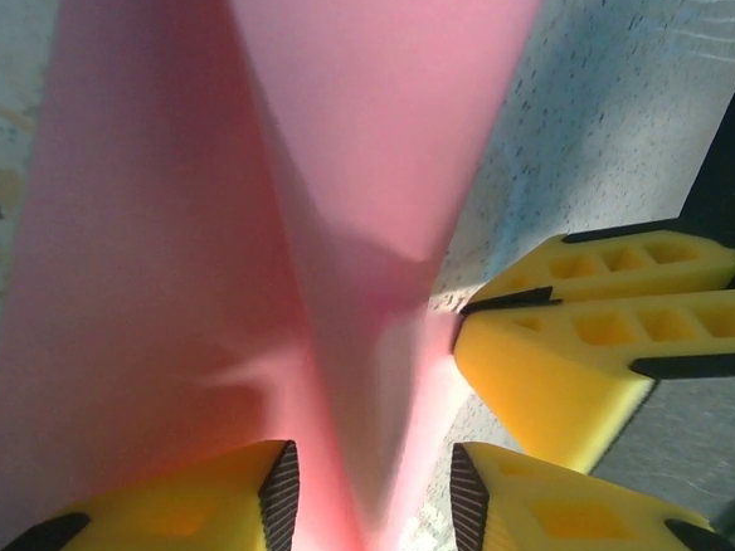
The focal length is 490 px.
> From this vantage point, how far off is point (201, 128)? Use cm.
roughly 6.2 centimetres
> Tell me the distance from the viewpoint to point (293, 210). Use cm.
roughly 8.0 centimetres
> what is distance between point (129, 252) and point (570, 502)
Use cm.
roughly 7.0 centimetres
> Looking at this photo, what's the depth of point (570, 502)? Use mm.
roughly 69 millimetres
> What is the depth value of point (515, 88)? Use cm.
roughly 12.3 centimetres
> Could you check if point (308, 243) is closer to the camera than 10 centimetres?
yes
